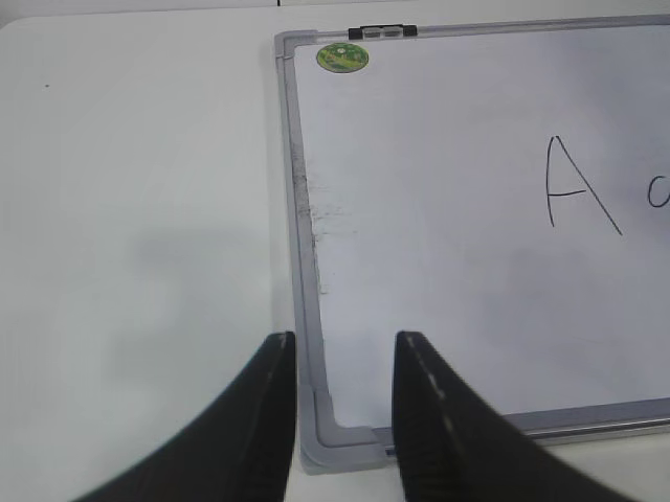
[INFO] range the point at (224, 182) to the point at (214, 460) (centimetres): 37.2
[INFO] distance between the point at (97, 217) and the point at (557, 303) (centimetres): 34.5
[INFO] nearest to cam (the point at (287, 348)|the point at (392, 445)): point at (287, 348)
[INFO] the point at (214, 460) range from camera (centimetres): 6.9
[INFO] camera range to the point at (655, 445) (centimetres): 29.9
[INFO] depth offset the point at (224, 182) relative to the point at (557, 303) (centimetres): 7.4
[INFO] the point at (287, 348) → the point at (392, 445) length (centimetres): 21.4
[INFO] the point at (97, 217) range from camera (centimetres): 40.3
